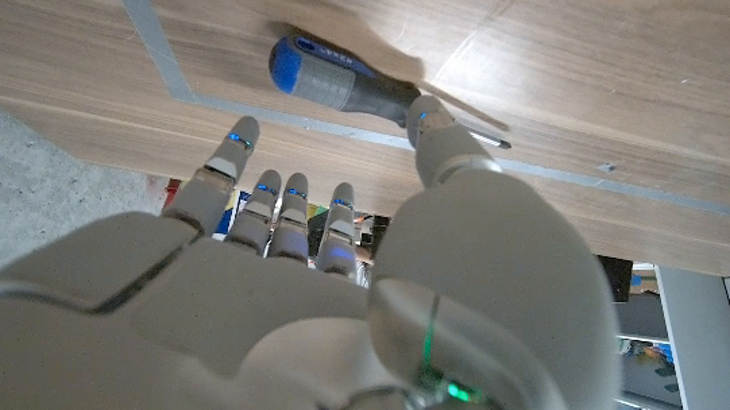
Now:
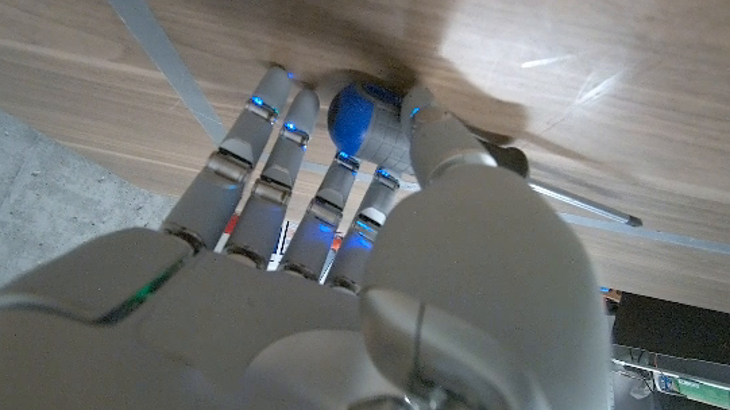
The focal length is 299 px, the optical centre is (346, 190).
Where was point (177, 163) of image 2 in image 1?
[122, 118]
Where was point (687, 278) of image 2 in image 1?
[573, 219]
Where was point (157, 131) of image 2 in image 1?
[105, 75]
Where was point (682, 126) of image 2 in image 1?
[540, 56]
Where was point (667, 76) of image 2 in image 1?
[523, 8]
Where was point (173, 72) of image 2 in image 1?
out of view
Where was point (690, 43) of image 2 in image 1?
out of view
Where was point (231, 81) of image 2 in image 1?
[189, 10]
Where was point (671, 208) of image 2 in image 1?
[548, 140]
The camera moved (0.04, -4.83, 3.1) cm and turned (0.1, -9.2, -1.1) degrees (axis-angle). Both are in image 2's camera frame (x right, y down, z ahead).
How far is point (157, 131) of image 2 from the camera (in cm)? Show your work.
Match in image 1: (105, 75)
Lens distortion: small, but non-square pixels can throw off triangulation
Depth: about 26.0 cm
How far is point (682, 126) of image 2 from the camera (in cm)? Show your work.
Match in image 1: (540, 56)
Lens distortion: small, but non-square pixels can throw off triangulation
Depth: about 13.5 cm
